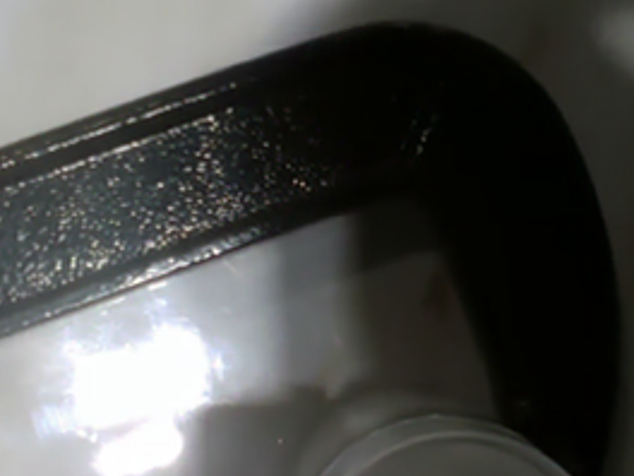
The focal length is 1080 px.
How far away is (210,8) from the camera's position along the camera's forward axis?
0.982 ft

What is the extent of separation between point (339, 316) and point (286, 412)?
30mm

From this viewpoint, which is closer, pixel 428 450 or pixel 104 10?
pixel 428 450

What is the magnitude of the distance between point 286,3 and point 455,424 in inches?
5.14

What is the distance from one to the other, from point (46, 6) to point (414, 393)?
14.5 cm

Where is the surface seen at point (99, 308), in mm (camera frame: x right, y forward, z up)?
(-59, 292, -19)

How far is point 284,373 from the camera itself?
0.295 m

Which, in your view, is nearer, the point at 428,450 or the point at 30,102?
the point at 428,450

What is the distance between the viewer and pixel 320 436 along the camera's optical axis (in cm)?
29.3

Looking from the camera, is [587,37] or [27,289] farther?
[587,37]

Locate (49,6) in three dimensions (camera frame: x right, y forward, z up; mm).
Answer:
(-72, 297, 62)

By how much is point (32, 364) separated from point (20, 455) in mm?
25

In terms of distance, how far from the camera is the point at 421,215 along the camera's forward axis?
0.299m

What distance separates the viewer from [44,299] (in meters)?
0.280

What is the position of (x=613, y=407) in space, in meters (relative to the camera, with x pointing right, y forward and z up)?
(0.078, 0.284, -0.044)

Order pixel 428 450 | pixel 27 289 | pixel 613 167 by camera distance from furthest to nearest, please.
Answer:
pixel 613 167, pixel 27 289, pixel 428 450

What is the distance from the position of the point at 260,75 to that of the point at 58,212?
63 mm

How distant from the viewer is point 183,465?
292mm

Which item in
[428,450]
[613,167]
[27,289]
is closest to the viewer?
[428,450]

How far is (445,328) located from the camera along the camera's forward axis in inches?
11.75

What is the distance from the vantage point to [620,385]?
30.0 centimetres

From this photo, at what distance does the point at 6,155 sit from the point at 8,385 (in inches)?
2.44

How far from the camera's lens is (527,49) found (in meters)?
0.303
